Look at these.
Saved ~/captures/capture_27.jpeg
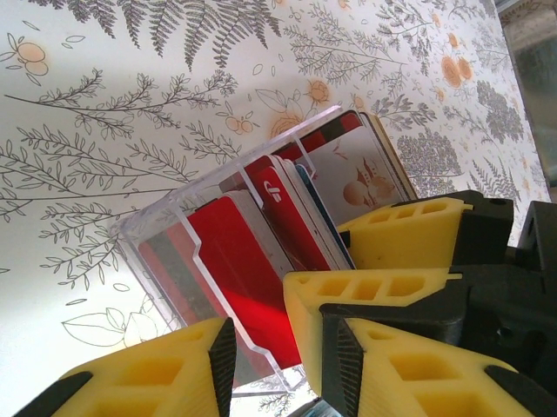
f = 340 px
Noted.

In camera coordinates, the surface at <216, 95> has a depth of 21.2 cm.
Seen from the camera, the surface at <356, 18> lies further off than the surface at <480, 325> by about 23.7 cm.
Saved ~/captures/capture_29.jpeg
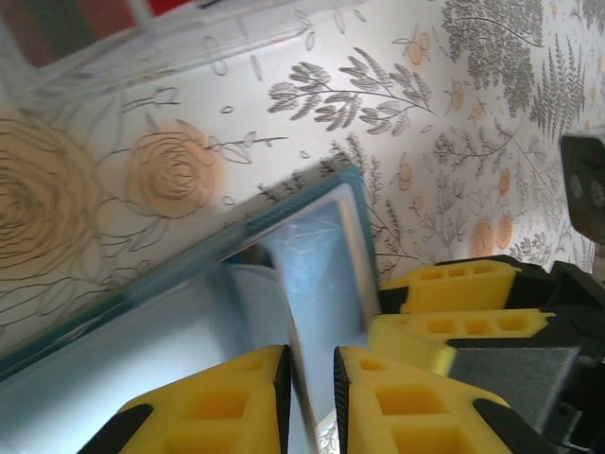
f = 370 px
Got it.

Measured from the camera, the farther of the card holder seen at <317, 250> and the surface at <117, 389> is the card holder seen at <317, 250>.
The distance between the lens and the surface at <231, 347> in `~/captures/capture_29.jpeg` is 12.9 cm.
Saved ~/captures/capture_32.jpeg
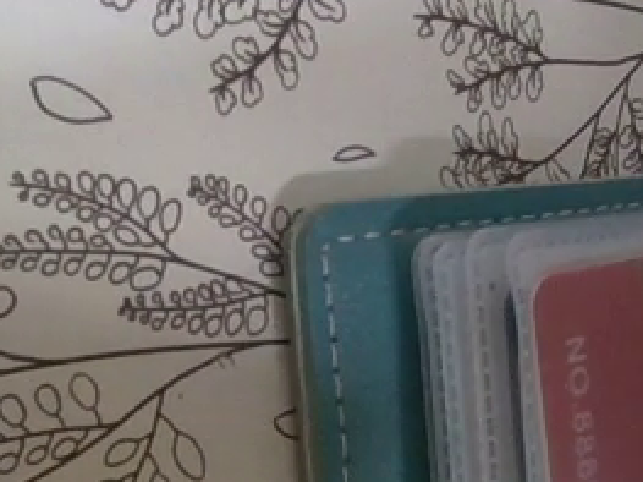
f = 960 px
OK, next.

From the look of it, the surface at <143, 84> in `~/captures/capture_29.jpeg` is 10.3 cm from the camera.
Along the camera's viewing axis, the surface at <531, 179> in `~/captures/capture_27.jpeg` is 48.3 cm out.
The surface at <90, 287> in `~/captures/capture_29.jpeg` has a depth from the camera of 10.0 cm.
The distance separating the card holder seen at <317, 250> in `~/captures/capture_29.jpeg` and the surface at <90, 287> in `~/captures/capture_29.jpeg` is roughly 7.7 cm.
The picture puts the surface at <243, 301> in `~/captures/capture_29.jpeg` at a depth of 13.0 cm.
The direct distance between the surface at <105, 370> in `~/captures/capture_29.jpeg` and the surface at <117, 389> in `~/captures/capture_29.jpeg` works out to 0.7 cm.
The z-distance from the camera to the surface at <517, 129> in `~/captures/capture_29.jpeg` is 28.0 cm.
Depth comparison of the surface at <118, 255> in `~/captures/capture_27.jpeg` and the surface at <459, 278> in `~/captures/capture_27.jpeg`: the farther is the surface at <118, 255> in `~/captures/capture_27.jpeg`.
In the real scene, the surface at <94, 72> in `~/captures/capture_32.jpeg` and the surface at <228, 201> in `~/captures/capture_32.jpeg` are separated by 1.7 cm, point to point.
